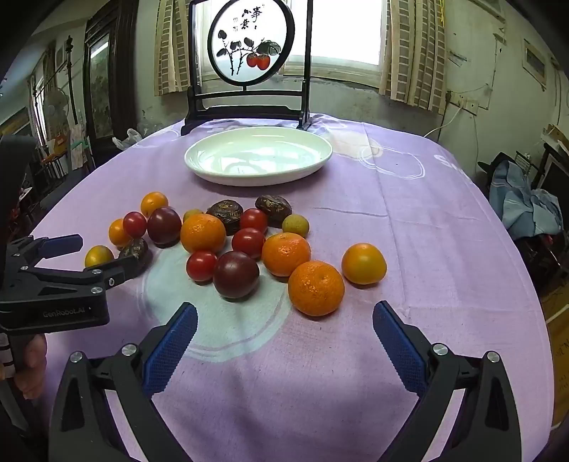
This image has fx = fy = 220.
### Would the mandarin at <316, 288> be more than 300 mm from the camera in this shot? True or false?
false

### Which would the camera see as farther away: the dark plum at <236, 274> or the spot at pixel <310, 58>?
spot at pixel <310, 58>

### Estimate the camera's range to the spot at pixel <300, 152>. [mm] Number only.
386

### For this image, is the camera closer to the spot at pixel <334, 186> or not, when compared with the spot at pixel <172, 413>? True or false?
false

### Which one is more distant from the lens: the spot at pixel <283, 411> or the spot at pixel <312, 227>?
spot at pixel <312, 227>

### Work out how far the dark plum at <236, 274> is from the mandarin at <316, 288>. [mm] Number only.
60

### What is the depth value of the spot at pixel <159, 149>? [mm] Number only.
429

